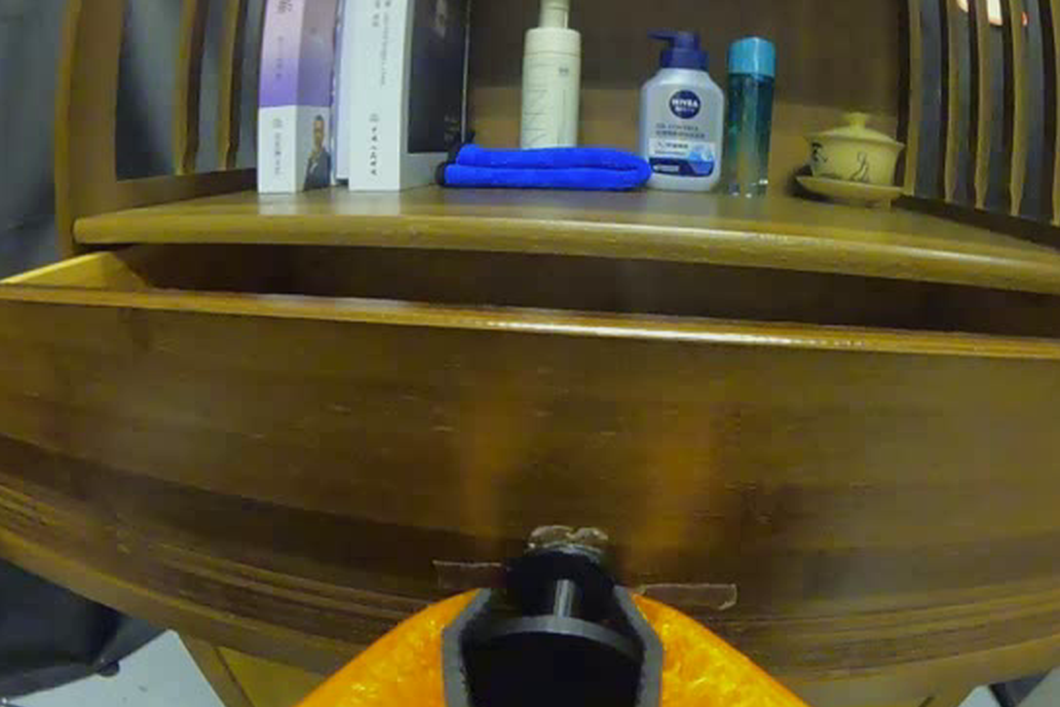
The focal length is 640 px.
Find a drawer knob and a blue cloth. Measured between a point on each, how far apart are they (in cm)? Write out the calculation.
Drawer knob: at (554, 665), depth ≈ 10.9 cm
Blue cloth: at (546, 168), depth ≈ 39.1 cm
Gap across the image ≈ 20.2 cm
Depth gap = 39.1 - 10.9 = 28.2 cm
Distance = √(gap across the image² + depth gap²) = √(20.2² + 28.2²) = 34.7 cm
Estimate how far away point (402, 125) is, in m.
0.353
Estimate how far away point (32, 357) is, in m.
0.143
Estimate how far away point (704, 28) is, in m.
0.485
